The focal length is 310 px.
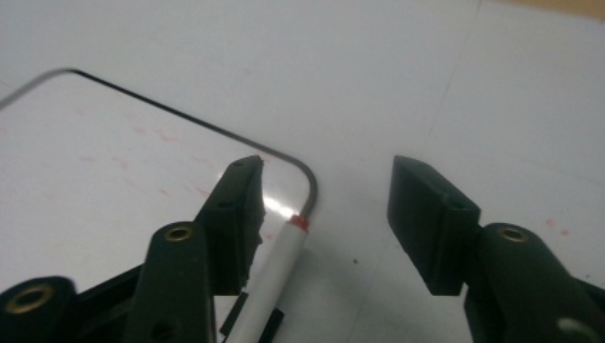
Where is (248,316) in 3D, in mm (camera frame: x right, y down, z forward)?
(-20, 55, 117)

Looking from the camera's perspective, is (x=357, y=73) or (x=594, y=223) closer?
(x=594, y=223)

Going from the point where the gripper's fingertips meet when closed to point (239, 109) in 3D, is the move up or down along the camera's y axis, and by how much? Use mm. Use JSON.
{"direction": "up", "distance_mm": 44}

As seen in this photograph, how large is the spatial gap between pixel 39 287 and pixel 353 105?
0.163 metres

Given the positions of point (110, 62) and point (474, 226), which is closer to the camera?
point (474, 226)

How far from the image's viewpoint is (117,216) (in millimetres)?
145

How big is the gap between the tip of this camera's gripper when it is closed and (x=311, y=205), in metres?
0.036

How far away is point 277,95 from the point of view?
7.62 inches

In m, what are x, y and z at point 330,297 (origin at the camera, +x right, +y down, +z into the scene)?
(0.011, 0.051, 0.124)

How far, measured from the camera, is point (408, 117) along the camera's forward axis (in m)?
0.178

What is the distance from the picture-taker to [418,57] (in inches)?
8.23

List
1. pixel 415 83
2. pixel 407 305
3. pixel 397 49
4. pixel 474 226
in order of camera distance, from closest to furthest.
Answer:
1. pixel 474 226
2. pixel 407 305
3. pixel 415 83
4. pixel 397 49

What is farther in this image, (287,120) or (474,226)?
(287,120)

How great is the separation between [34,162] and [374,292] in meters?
0.186

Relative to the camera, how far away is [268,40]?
227mm

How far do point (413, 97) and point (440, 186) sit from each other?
0.123m

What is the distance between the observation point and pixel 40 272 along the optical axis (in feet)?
0.430

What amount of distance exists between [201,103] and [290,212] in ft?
0.314

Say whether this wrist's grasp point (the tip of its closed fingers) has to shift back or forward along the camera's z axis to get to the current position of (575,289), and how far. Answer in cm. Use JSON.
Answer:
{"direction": "back", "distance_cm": 5.8}

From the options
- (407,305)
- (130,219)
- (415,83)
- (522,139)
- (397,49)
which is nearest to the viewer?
(407,305)

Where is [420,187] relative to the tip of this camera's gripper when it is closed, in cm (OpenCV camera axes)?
(2.3, -0.2, -2.9)

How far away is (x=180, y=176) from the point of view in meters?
0.157

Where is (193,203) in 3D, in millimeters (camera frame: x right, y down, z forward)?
(-52, 15, 147)

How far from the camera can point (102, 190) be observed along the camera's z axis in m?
0.153

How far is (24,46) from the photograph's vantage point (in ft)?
0.772

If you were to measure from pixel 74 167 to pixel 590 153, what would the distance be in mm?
269

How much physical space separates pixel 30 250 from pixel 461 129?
0.220m
